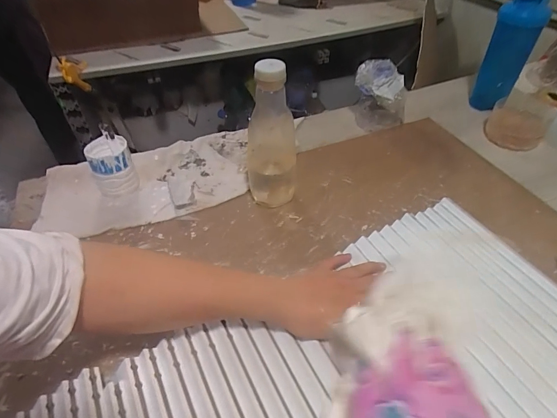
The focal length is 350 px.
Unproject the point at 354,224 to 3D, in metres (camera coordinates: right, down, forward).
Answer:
(0.121, 0.025, 0.560)

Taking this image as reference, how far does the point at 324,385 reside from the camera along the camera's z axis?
356mm

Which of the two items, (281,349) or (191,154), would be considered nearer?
(281,349)

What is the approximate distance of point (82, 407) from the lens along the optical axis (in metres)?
0.347

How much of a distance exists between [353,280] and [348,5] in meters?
1.483

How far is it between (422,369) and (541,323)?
194 millimetres

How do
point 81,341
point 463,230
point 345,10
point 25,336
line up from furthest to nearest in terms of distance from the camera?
point 345,10
point 463,230
point 81,341
point 25,336

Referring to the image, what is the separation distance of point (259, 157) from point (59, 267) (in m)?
0.342

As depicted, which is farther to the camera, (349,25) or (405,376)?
(349,25)

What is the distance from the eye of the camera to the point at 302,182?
0.621 metres

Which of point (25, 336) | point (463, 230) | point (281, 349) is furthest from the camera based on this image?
point (463, 230)

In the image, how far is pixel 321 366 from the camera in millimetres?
370

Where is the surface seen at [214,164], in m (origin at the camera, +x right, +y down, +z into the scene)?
(-0.125, -0.086, 0.682)

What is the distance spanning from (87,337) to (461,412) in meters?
0.408

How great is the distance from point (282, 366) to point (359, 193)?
1.091 feet

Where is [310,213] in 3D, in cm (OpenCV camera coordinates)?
(5.3, 0.8, 58.1)

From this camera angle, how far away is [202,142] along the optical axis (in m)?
0.739

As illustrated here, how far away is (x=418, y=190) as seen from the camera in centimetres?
60.9

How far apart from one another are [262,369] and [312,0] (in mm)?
1526

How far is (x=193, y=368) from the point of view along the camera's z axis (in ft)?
1.222

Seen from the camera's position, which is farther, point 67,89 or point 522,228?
point 67,89

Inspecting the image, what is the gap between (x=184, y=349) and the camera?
383 millimetres

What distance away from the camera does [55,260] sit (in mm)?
277
